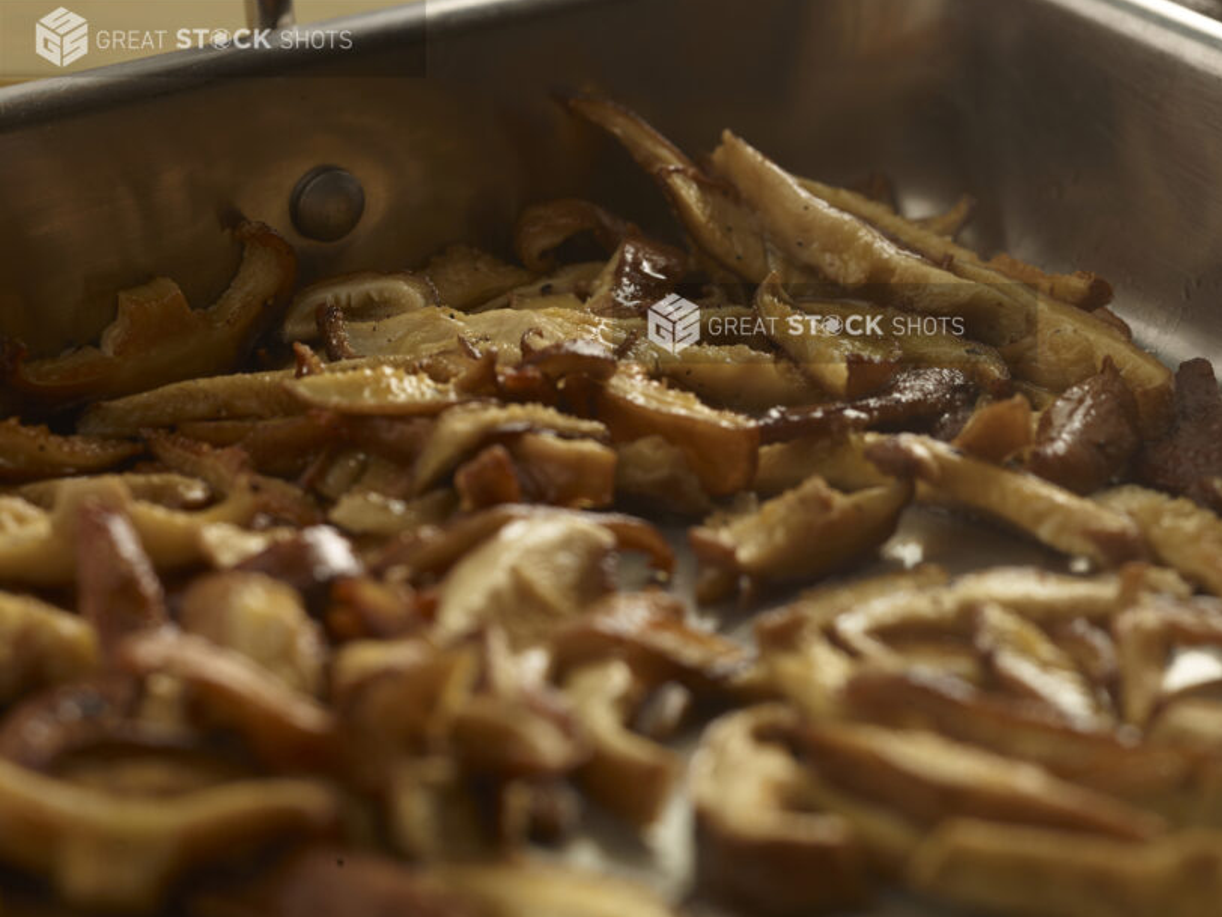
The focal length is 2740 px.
Checking: how far is the browned mushroom piece at <959, 780> from my camera right now?

364 millimetres

will need to grip the browned mushroom piece at <959, 780>, how wide is it

10 millimetres

What is the longest measurement of the browned mushroom piece at <959, 780>?

50 millimetres

